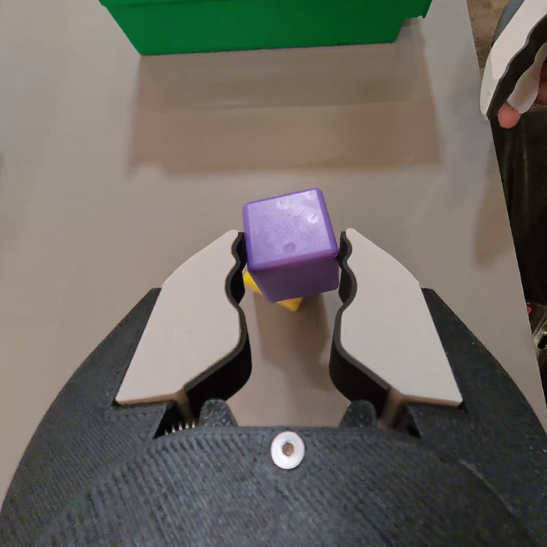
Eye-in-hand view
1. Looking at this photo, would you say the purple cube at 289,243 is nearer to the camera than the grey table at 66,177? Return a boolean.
true
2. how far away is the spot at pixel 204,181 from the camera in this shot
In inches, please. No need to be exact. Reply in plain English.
The spot at pixel 204,181 sits about 10 inches away.
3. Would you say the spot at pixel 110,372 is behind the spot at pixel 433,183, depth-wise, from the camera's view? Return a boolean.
false
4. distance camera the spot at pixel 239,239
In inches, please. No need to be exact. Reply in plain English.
About 5 inches.
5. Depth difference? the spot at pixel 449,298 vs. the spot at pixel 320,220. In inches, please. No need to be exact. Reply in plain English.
by 3 inches
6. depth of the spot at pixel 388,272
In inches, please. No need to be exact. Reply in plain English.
About 4 inches.
